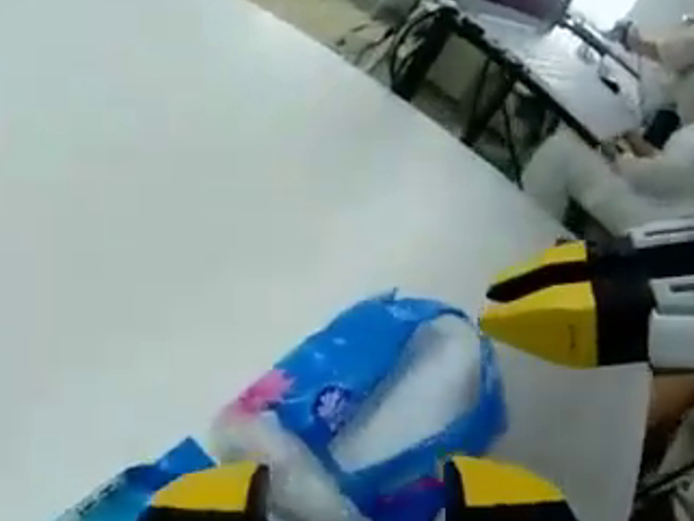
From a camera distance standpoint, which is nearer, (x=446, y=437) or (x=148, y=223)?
(x=446, y=437)

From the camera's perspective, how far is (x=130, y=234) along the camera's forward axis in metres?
0.243

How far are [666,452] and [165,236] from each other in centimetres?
74.3

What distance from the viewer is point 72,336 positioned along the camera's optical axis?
7.54 inches

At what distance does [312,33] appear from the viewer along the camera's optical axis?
8.142 ft

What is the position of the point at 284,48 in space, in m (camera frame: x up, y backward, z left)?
(0.242, -0.480, 0.073)

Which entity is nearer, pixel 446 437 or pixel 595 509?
pixel 446 437

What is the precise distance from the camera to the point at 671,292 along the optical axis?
0.416ft

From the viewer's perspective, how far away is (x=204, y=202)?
0.283m

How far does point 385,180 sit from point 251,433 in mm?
261

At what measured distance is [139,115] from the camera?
0.312 m

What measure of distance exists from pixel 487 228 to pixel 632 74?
3.910 ft

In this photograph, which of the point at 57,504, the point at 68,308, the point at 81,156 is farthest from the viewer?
the point at 81,156

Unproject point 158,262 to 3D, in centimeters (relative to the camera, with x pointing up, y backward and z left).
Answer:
(-0.1, -24.0, 10.5)

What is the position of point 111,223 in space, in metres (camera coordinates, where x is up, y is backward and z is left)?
(0.022, -0.243, 0.139)

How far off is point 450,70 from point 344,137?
7.088 ft

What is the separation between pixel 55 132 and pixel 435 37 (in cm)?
59.9

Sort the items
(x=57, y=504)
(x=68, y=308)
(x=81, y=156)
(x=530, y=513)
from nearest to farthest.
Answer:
(x=530, y=513) → (x=57, y=504) → (x=68, y=308) → (x=81, y=156)

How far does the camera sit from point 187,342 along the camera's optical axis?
0.217 metres

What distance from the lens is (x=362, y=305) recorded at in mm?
213

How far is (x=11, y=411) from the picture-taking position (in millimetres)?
155

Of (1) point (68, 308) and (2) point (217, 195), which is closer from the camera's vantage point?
(1) point (68, 308)

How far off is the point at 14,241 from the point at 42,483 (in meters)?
0.135
